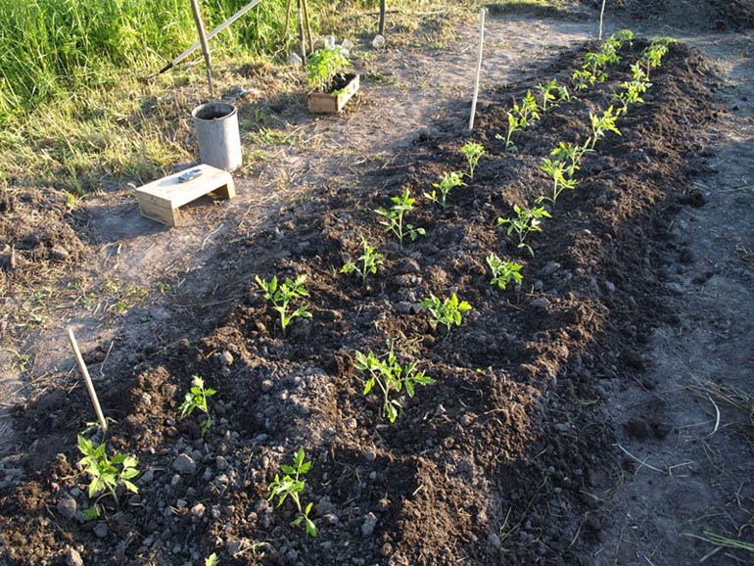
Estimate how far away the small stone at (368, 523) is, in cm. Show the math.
Opposite edges: (372, 513), (364, 535)
Physical size ≈ 10.5 cm
Size in the image = √((372 - 364)² + (535 - 513)²) = 23 px
Focal length ≈ 580 px
Depth = focal length · physical size / size in the image = 580 · 10.5 / 23 = 264.8 cm
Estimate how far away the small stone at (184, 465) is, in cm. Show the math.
Opposite edges: (172, 463), (196, 463)
Physical size ≈ 11.2 cm
Size in the image = 196 - 172 = 24 px
Depth = focal length · physical size / size in the image = 580 · 11.2 / 24 = 270.7 cm
